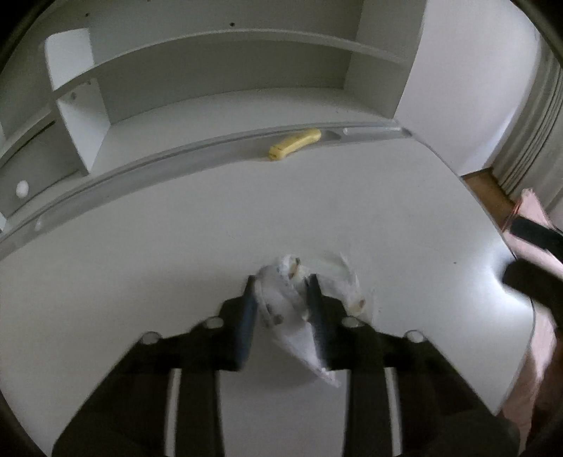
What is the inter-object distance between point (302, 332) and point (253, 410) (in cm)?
5.8

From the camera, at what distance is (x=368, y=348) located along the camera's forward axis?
63 mm

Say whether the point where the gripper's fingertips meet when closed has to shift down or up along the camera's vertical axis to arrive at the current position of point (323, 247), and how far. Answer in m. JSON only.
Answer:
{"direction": "up", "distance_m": 0.023}

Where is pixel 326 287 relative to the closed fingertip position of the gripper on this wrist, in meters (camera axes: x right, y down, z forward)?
(0.028, 0.001, 0.001)

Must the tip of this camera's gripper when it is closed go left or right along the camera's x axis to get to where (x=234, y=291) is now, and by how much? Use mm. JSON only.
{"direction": "left", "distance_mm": 30}

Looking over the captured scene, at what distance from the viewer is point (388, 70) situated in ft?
0.877

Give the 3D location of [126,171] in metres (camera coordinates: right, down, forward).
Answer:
(-0.168, -0.065, 0.184)

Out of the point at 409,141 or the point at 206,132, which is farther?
the point at 409,141

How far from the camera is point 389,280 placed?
0.147 metres

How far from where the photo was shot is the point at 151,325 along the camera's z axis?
0.111m

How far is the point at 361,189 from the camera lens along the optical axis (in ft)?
0.647

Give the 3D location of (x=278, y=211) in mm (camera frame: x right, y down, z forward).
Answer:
(-3, -15, 171)

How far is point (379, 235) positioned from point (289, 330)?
11.0 cm

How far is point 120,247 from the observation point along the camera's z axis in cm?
13.7

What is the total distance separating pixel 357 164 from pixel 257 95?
0.700ft

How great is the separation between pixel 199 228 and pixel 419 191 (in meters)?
0.232

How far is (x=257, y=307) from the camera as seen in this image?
108mm

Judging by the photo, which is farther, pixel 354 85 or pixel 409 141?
pixel 354 85

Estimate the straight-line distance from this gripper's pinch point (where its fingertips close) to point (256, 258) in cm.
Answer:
2.9

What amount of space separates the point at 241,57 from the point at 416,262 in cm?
37.7

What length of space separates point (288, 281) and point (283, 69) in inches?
14.65

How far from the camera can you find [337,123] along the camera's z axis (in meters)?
0.270

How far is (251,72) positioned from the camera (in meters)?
0.296

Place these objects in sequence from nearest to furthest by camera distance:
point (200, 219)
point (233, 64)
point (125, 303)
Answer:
point (125, 303) → point (200, 219) → point (233, 64)

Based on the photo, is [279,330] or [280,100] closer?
[279,330]

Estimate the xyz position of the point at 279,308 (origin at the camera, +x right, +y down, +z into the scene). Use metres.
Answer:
(-0.001, 0.043, 0.114)

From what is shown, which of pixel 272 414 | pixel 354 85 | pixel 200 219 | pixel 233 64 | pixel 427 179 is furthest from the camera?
pixel 354 85
